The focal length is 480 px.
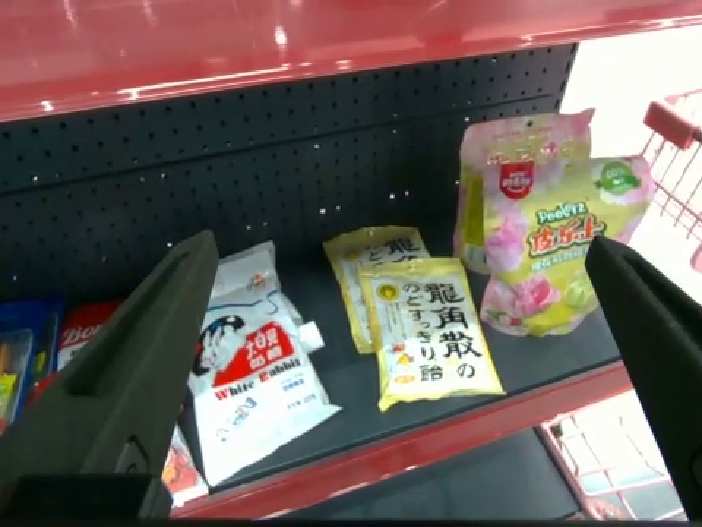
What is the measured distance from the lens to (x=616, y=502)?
78.6cm

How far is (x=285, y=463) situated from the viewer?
0.460 metres

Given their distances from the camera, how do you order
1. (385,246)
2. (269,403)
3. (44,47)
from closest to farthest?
(44,47)
(269,403)
(385,246)

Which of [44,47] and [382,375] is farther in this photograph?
[382,375]

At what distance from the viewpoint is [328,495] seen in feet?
1.560

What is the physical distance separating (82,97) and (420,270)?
474mm

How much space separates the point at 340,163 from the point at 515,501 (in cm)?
62.8

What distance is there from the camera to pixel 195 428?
18.56 inches

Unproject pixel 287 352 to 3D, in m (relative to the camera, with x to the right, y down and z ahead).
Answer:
(-0.065, 0.092, 0.501)

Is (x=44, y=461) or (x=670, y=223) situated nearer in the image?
(x=44, y=461)

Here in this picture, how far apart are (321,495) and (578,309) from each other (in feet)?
1.131

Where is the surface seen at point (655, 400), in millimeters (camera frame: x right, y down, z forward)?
(63, 28, 95)

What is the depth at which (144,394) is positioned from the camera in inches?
3.44

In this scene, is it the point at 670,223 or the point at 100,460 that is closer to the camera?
the point at 100,460

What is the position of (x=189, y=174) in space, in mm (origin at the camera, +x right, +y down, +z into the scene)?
(-180, -99, 546)

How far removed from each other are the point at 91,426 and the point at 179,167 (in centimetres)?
50.4

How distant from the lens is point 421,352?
0.513 meters

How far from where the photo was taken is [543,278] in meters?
0.506

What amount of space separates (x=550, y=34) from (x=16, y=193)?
20.56 inches

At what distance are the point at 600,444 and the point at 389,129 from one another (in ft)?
2.264

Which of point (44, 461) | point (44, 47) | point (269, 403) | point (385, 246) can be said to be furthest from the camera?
point (385, 246)

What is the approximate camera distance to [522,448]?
85.0 centimetres

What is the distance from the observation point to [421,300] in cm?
56.4
